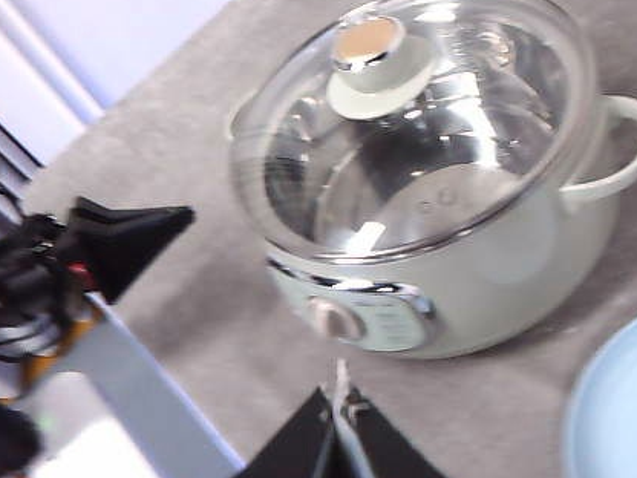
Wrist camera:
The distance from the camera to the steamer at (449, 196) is 54.0 cm.
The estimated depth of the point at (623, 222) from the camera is 48.6 cm.
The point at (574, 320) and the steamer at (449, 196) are 13.9 cm apart.
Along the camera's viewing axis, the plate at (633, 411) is 40.1 cm out.
